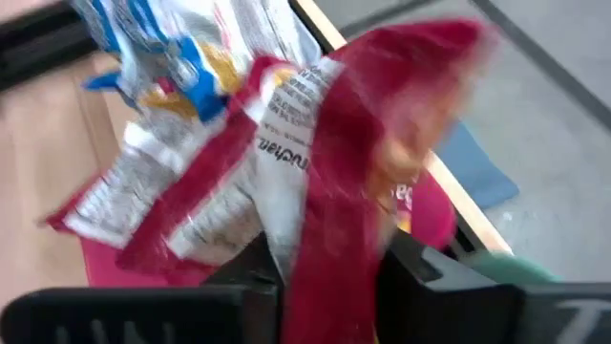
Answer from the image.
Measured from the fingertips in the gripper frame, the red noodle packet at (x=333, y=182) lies 0 cm left, 3 cm up and 3 cm back.
